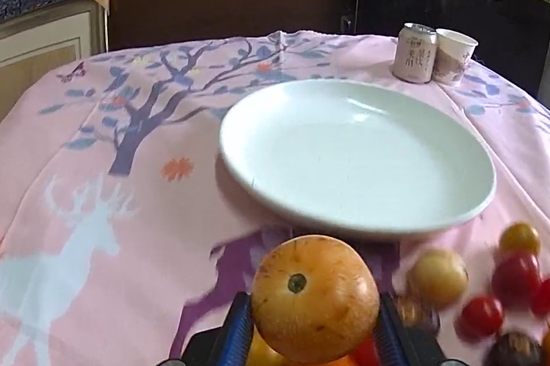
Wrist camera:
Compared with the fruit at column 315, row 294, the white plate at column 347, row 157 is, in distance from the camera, farther.
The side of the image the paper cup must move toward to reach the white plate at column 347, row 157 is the left.
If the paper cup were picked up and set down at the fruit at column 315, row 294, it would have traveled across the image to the left.
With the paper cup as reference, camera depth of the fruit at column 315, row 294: closer.
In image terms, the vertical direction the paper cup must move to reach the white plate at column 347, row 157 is down.
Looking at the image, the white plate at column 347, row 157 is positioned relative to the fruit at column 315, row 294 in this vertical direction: up.
